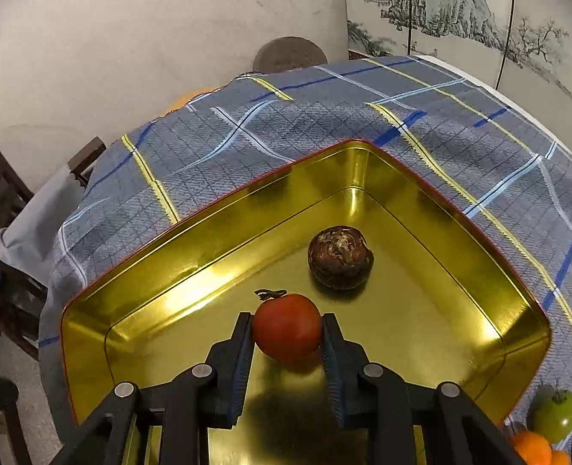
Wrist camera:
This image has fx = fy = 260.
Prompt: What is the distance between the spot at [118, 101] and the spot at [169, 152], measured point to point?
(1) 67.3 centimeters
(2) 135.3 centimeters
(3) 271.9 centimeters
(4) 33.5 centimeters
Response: 2

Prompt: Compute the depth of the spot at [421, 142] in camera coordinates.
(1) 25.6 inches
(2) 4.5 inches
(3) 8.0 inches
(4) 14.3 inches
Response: 3

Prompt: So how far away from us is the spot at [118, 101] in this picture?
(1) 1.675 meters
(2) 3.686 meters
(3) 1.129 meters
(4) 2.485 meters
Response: 3

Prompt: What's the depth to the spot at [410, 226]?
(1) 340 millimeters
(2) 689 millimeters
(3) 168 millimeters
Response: 3

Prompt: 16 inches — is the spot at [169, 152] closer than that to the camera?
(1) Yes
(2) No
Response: 1

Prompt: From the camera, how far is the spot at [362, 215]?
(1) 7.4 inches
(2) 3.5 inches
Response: 1

